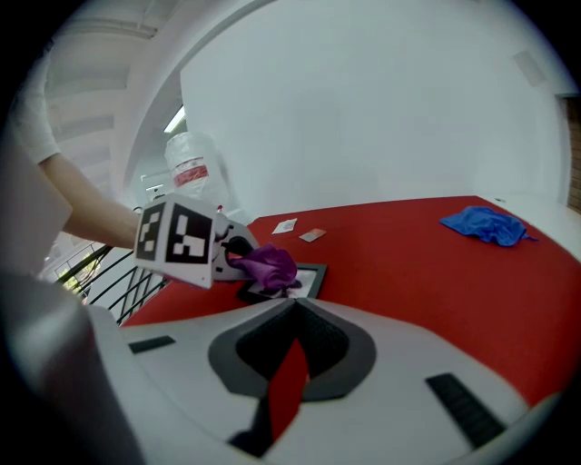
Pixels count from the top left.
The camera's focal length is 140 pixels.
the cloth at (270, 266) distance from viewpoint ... 8.3 in
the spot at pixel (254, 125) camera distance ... 23.2 in
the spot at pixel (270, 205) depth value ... 29.8 in
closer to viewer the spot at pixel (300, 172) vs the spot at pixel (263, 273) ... the spot at pixel (263, 273)
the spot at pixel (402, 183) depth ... 19.0 in
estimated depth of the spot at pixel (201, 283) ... 4.7 in
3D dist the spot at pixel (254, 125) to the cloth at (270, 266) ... 28.4 in
